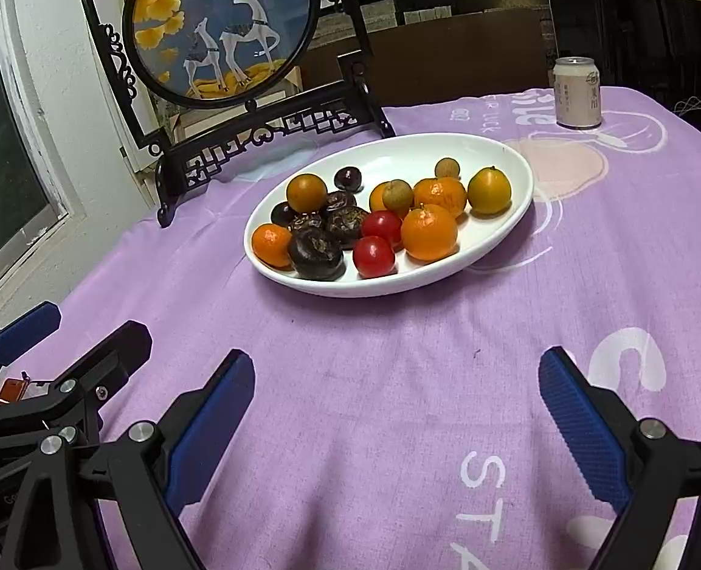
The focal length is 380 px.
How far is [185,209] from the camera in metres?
0.566

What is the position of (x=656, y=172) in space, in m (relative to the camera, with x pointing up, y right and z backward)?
(0.103, 0.292, -0.259)

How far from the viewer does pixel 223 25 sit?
1.421 ft

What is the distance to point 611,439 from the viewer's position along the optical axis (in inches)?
2.33

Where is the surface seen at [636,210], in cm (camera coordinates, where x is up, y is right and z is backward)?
(5.6, 23.0, -23.3)

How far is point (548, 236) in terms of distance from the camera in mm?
254

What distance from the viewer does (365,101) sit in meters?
0.522

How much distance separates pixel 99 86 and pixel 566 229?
5.307 ft

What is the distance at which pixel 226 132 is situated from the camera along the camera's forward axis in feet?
1.775

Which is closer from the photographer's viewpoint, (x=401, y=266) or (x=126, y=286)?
(x=401, y=266)

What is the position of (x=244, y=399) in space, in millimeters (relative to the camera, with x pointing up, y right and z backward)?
(-34, -32, -104)

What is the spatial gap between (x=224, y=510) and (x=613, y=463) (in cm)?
18.9

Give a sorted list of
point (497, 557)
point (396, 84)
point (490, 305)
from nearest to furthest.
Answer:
point (497, 557), point (490, 305), point (396, 84)

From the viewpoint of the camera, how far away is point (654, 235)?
20.7 centimetres

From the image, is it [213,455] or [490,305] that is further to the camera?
[490,305]

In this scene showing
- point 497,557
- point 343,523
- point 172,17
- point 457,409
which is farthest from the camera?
point 172,17

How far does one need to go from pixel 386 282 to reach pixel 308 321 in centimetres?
7.5

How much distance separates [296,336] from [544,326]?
6.42 inches

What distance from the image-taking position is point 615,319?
17.7cm

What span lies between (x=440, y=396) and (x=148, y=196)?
1575 millimetres

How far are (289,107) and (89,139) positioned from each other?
43.77 inches

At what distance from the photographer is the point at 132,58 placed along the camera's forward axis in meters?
0.424
